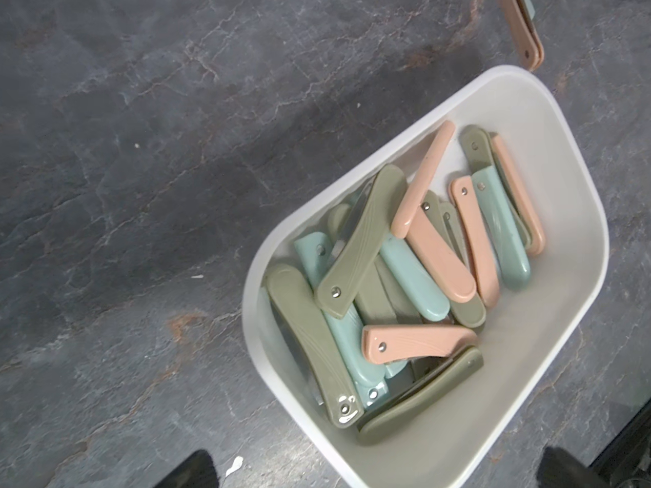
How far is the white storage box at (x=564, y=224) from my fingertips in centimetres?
24.8 cm
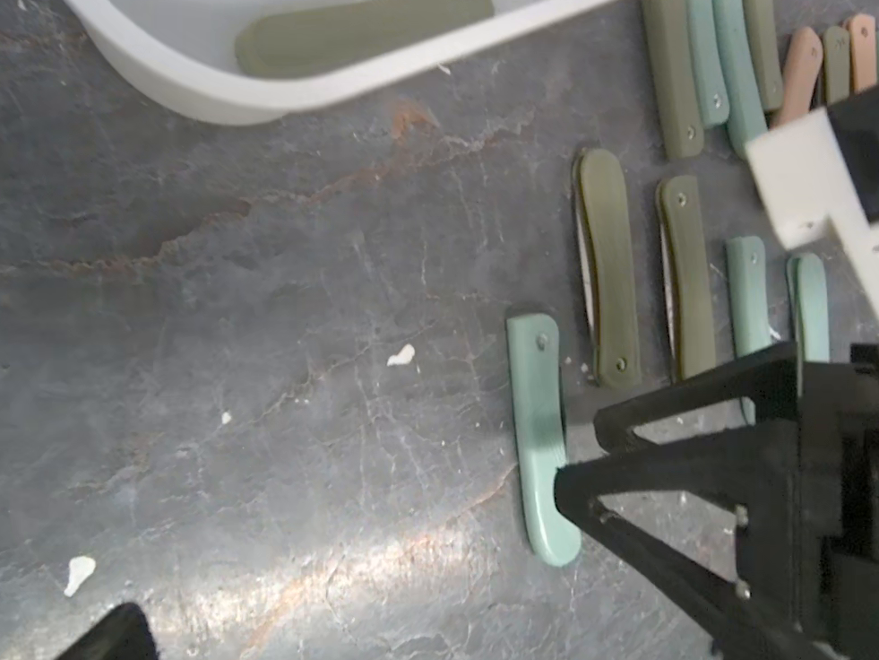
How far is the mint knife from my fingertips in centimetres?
15.5 cm
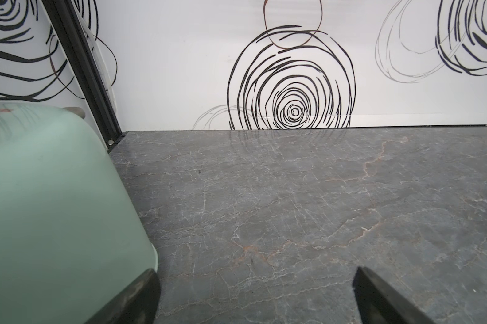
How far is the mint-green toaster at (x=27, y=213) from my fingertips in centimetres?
11.7 cm
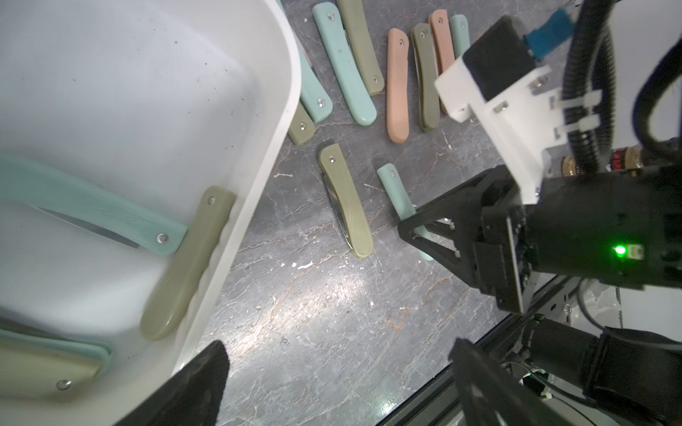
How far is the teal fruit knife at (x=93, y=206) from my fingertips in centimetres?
16.4 cm
